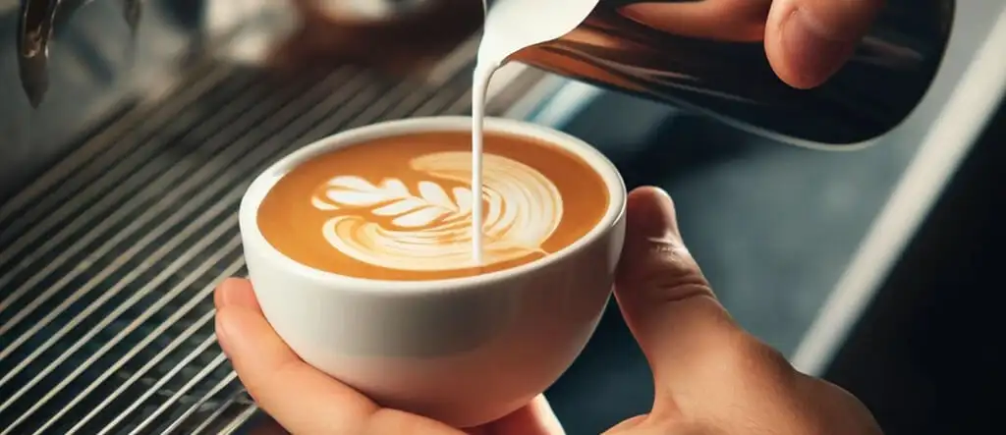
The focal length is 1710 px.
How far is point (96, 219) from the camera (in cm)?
52.7
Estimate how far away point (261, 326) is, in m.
0.45
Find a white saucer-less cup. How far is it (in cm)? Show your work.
Location: (442, 318)
Edge pixels: (260, 303), (604, 303)
Size in pixels = 604 - 260 = 344 px
Physical size ≈ 8.6 cm
Distance from the camera = focal length * physical size / size in pixels = 1710 * 8.6 / 344 = 42.8 cm
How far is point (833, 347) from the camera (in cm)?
57.7
